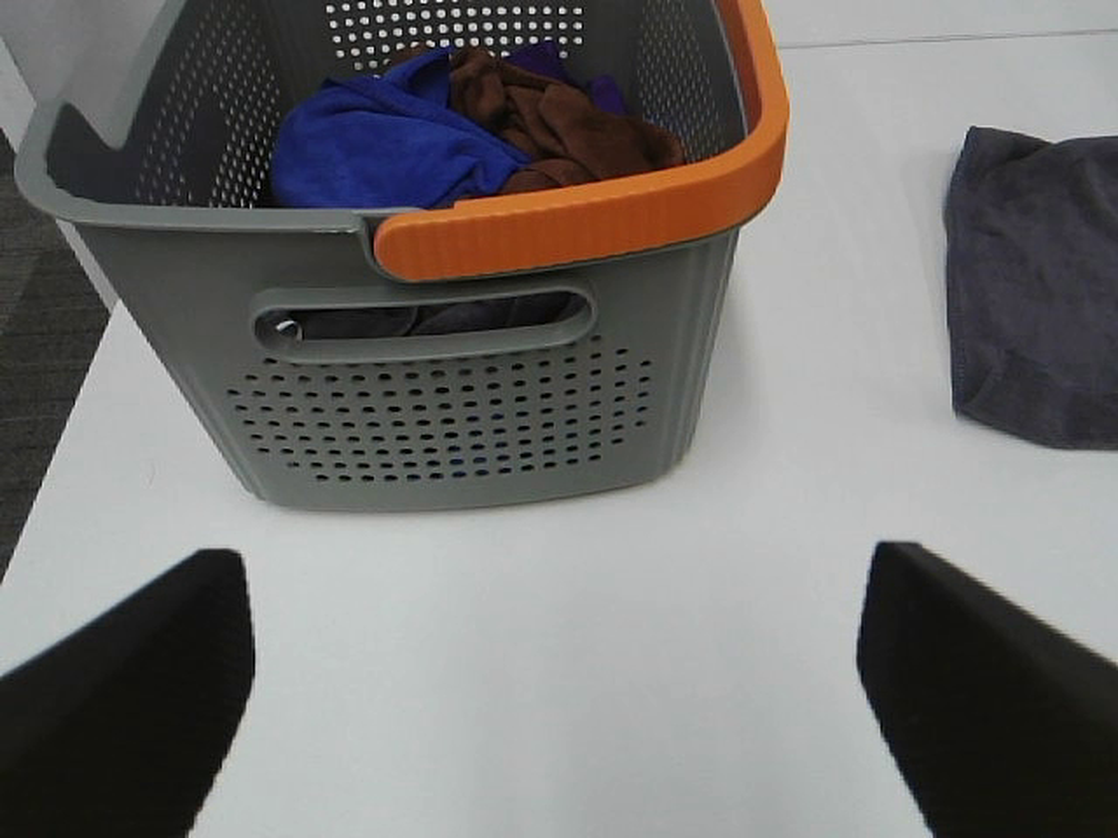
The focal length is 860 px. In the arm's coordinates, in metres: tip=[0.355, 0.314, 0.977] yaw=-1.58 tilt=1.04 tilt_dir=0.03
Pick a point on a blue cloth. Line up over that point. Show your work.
Blue cloth: at (393, 149)
Spot straight below the gripper: below the picture
Gap right in the picture ≈ -0.096 m
Gap up in the picture ≈ 0.351 m
Picture right, in the arm's axes = (cos(yaw), sin(yaw)) = (cos(-1.58), sin(-1.58)) = (-0.009, -1.000)
Picture up, in the arm's axes = (-sin(yaw), cos(yaw)) = (1.000, -0.009)
Move = gap right * picture right + gap up * picture up = -0.096 * (-0.009, -1.000) + 0.351 * (1.000, -0.009) = (0.352, 0.093) m
Goal = tip + move = (0.355, 0.314) + (0.352, 0.093) = (0.707, 0.407) m
Distance to move = sqrt(0.352^2 + 0.093^2) = 0.364 m
Already lined up (within 0.02 m)? 0.364 >= 0.02, so no
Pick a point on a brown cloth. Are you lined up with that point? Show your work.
Brown cloth: at (559, 123)
Spot straight below the gripper: below the picture
Gap right in the picture ≈ -0.003 m
Gap up in the picture ≈ 0.355 m
Picture right, in the arm's axes = (cos(yaw), sin(yaw)) = (cos(-1.58), sin(-1.58)) = (-0.009, -1.000)
Picture up, in the arm's axes = (-sin(yaw), cos(yaw)) = (1.000, -0.009)
Move = gap right * picture right + gap up * picture up = -0.003 * (-0.009, -1.000) + 0.355 * (1.000, -0.009) = (0.355, 0.000) m
Goal = tip + move = (0.355, 0.314) + (0.355, 0.000) = (0.710, 0.314) m
Distance to move = sqrt(0.355^2 + 0.000^2) = 0.355 m
Lined up (within 0.02 m)? 0.355 >= 0.02, so no
